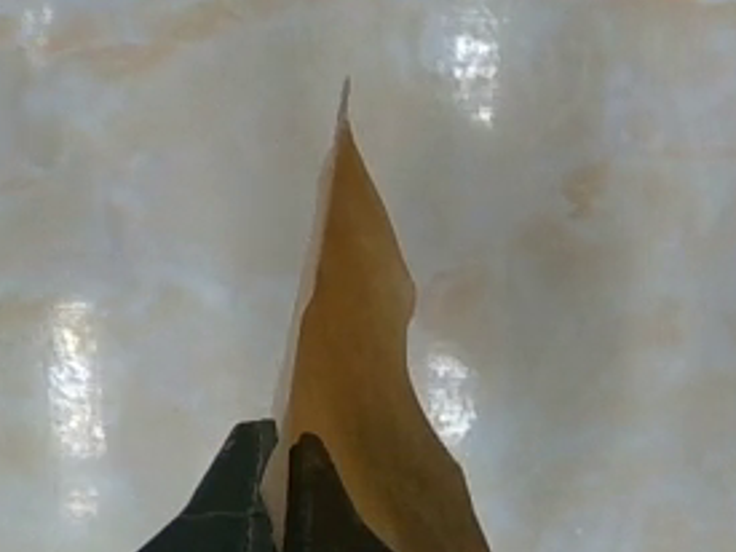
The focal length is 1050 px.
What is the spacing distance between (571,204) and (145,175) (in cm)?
11.5

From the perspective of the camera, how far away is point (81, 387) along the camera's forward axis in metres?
0.27

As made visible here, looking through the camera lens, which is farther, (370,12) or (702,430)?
(702,430)

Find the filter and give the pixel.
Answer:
[368, 368]

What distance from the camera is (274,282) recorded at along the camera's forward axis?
277 millimetres

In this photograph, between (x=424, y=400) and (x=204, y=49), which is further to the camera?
(x=424, y=400)

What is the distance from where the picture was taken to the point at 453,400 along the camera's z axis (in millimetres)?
299

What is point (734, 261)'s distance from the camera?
12.17 inches

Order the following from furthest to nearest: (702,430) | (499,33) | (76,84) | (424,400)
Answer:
(702,430)
(424,400)
(499,33)
(76,84)

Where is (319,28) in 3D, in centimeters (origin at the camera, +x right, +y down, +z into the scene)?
(-1.2, -6.1, 26.2)

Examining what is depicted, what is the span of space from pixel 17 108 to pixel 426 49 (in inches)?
4.06

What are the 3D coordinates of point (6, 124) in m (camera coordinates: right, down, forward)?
(-0.088, -0.037, 0.249)

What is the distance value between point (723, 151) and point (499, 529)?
0.12 m

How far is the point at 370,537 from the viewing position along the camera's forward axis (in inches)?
4.00

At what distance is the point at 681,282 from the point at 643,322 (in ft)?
0.05

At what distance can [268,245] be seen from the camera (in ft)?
0.90

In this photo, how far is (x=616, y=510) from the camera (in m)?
0.32

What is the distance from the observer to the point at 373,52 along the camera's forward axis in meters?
0.27
